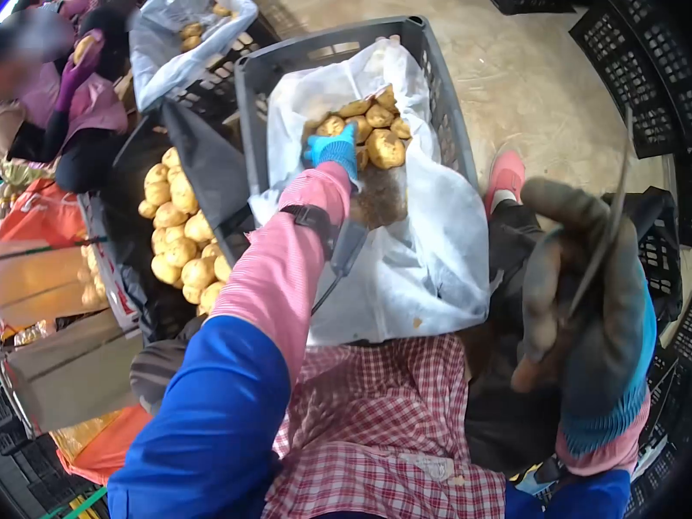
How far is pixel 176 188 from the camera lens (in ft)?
1.542

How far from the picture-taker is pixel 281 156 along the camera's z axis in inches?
16.40

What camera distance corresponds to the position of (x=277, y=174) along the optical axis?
1.337ft

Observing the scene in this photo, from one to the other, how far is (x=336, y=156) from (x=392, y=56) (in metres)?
0.199

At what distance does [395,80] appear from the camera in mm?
325

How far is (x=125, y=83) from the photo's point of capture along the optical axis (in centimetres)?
69.6

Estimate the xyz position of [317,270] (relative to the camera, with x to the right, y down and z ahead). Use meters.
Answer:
(-0.030, 0.012, 0.281)

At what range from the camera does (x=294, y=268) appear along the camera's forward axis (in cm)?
26.3

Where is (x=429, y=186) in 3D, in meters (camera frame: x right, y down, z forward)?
(0.124, -0.107, 0.369)

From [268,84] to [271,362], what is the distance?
46.0 cm

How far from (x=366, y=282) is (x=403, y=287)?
0.063 m

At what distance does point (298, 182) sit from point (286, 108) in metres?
0.179

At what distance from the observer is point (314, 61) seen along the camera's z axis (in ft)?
1.267

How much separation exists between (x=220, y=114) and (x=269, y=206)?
18.23 inches

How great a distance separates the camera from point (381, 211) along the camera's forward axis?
0.602 m

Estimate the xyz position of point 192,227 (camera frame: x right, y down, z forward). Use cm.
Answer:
(-35.3, -7.3, 53.9)

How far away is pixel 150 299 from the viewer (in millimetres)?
511
